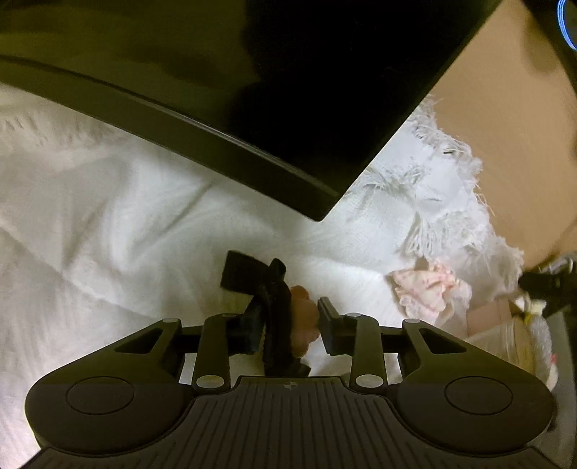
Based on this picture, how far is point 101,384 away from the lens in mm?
49

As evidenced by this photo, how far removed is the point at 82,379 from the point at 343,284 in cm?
20.0

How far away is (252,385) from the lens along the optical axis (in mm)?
60

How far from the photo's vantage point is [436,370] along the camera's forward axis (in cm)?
6.0

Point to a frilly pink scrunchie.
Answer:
[429,289]

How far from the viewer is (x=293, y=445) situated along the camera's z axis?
0.041m

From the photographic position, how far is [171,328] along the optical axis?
0.278ft

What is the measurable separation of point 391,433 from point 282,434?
23 mm

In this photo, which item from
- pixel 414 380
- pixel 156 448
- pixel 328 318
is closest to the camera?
pixel 156 448

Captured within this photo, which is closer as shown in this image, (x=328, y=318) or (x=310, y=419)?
(x=310, y=419)

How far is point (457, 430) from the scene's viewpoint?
3.8 centimetres

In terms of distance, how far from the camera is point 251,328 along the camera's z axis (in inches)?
3.91

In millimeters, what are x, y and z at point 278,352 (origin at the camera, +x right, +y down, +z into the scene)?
(-6, 54, 123)

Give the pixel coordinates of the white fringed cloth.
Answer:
[108,224]

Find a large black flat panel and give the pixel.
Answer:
(289, 90)

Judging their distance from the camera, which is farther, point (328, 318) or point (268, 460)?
point (328, 318)

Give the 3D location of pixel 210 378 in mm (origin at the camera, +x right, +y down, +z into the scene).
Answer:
(-21, 36, 62)

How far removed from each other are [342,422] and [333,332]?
0.170ft

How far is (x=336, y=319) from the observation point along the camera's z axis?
10.4 cm
